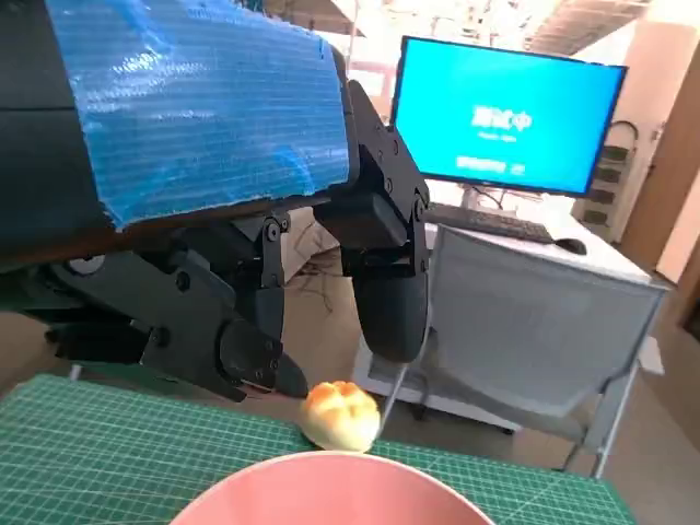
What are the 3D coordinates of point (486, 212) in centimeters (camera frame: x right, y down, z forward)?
(40.5, -15.5, 126.5)

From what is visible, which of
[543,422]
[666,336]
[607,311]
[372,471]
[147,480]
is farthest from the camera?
[666,336]

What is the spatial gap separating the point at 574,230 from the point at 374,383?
863 mm

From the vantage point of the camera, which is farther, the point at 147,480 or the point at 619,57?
the point at 619,57

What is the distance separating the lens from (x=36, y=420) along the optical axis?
0.369 meters

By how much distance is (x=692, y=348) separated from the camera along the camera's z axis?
8.295ft

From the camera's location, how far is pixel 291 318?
2058 millimetres

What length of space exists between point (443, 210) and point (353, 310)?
1.158 m

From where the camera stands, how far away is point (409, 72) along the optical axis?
3.500 ft

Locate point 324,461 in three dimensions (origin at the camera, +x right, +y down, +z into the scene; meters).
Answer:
(-0.015, 0.123, 0.268)

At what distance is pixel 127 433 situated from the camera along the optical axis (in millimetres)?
375

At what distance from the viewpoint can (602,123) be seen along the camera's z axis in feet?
3.535

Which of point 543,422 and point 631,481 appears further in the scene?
point 631,481

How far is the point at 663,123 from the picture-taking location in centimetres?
339.8

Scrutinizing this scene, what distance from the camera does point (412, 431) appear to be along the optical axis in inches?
58.34

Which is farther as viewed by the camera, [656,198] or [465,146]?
[656,198]

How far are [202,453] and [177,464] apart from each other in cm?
2.2

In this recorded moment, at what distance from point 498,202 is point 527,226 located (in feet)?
0.561

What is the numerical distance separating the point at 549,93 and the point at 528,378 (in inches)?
27.51

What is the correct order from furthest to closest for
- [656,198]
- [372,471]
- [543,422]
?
1. [656,198]
2. [543,422]
3. [372,471]

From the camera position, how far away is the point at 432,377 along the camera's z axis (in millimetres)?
1092

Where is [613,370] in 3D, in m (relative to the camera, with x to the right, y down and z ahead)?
(0.530, 0.211, 0.853)

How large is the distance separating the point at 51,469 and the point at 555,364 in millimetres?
893
